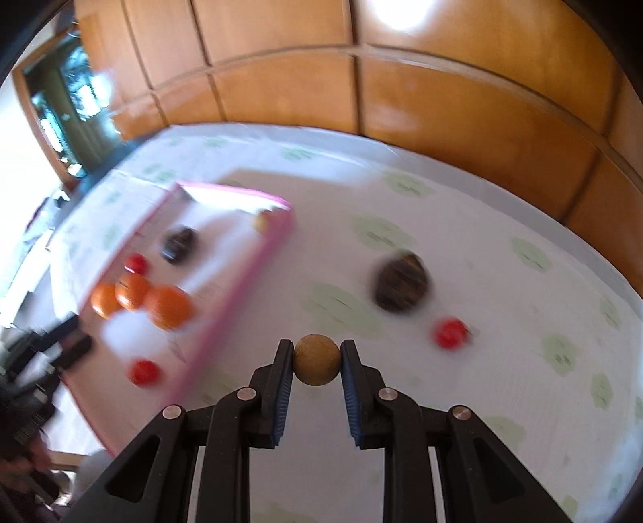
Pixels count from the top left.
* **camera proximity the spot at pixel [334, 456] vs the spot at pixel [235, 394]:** The spot at pixel [235, 394].
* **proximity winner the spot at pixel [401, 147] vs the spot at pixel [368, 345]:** The spot at pixel [368, 345].
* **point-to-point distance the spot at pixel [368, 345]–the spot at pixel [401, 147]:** 33cm.
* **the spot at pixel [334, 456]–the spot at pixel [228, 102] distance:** 67cm.
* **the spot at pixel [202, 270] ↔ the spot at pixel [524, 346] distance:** 33cm.
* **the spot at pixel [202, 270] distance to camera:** 23cm.
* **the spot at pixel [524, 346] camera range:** 16cm.
